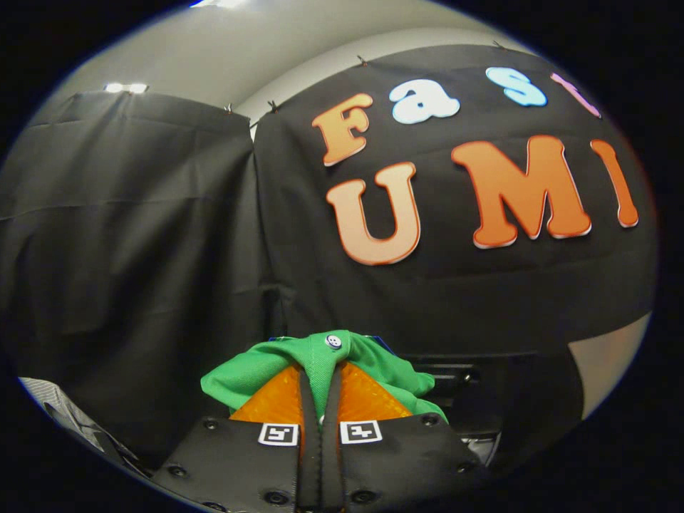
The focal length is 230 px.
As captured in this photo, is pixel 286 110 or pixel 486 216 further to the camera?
pixel 286 110

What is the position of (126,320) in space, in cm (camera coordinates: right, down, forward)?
(-64.2, 21.6, 44.8)

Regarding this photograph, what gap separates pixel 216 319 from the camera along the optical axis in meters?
0.71

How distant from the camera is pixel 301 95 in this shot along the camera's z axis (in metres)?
0.99

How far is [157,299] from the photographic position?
21.68 inches

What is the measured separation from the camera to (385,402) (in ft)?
0.29

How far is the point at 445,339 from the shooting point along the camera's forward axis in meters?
0.65

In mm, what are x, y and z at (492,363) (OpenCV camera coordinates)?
(492, 378, 553)

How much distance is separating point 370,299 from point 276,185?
0.69 metres

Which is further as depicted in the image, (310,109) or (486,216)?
(310,109)

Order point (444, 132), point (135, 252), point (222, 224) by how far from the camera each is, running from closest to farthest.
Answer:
point (135, 252) → point (444, 132) → point (222, 224)

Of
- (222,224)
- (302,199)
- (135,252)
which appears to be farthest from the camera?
(302,199)

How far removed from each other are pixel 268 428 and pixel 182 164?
3.261 feet

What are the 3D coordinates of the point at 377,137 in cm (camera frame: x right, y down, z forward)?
(14.0, -50.6, 75.5)

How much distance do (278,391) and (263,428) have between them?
3.7 centimetres

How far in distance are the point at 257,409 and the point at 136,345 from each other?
0.73 m

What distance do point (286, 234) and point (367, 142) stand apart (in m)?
0.53

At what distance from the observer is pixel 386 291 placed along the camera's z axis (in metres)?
0.77

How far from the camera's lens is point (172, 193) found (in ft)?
2.12

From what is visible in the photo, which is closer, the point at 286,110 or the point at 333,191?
the point at 333,191

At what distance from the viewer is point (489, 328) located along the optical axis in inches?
22.40

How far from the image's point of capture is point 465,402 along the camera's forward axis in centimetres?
58.8

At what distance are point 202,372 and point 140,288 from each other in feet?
1.27
